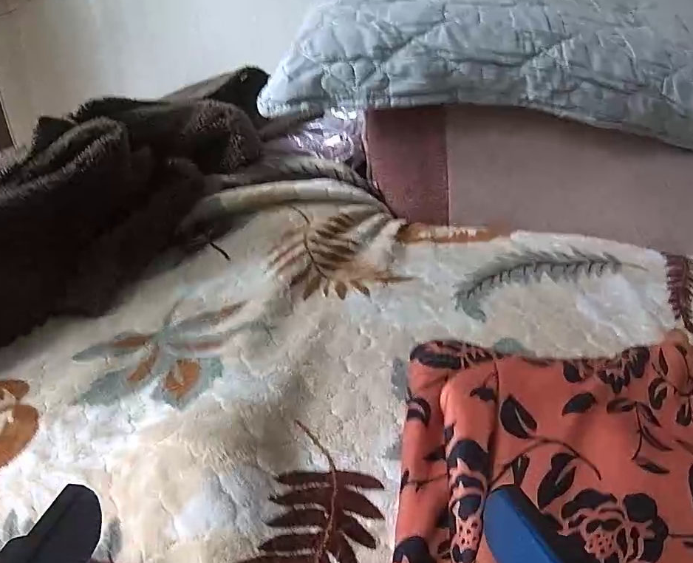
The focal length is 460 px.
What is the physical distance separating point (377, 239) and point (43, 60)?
94.9 centimetres

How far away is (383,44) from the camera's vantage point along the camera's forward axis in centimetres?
44.2

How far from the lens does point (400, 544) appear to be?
171 millimetres

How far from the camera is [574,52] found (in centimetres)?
40.3

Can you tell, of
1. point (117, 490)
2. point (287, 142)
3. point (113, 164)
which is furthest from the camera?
point (287, 142)

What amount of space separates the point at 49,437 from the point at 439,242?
16.41 inches

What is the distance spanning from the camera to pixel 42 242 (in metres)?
0.369

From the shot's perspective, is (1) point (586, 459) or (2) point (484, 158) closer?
(1) point (586, 459)

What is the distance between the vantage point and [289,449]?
0.253 m

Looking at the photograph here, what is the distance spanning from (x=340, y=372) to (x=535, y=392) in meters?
0.145

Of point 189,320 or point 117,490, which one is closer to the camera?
point 117,490

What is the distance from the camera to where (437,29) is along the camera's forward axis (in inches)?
16.95

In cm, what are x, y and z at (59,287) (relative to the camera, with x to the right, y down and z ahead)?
(-28.4, -0.4, 38.9)

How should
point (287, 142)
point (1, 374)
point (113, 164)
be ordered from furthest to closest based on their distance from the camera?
1. point (287, 142)
2. point (113, 164)
3. point (1, 374)

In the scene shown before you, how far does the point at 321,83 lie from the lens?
0.473 m

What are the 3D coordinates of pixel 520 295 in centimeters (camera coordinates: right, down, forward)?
(15.9, 0.8, 39.4)

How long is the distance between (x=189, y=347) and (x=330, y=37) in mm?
364

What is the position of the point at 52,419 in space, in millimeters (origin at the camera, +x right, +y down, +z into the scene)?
(-216, 96, 272)

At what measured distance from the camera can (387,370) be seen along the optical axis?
0.321 meters

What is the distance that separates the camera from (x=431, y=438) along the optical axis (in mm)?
222

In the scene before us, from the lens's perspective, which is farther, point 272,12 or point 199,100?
point 272,12

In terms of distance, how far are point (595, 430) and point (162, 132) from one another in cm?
54.2

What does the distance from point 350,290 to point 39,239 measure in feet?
0.998
